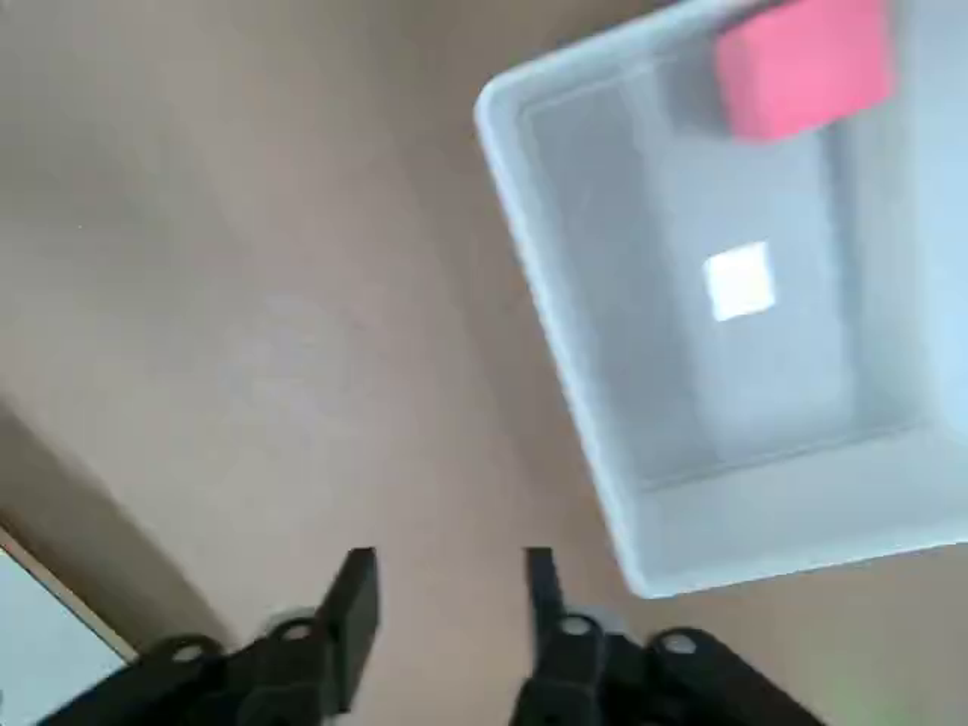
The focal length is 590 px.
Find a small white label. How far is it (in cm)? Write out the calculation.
Location: (737, 273)
Edges: (733, 248), (746, 313)
Apparent size = √((746 − 733)² + (313 − 248)²) = 66 px
Actual size ≈ 4.6 cm
Depth = focal length × actual size ÷ apparent size = 590 × 4.6 ÷ 66 = 41.1 cm
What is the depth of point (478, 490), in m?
0.48
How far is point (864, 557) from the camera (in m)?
0.35
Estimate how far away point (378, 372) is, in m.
0.45
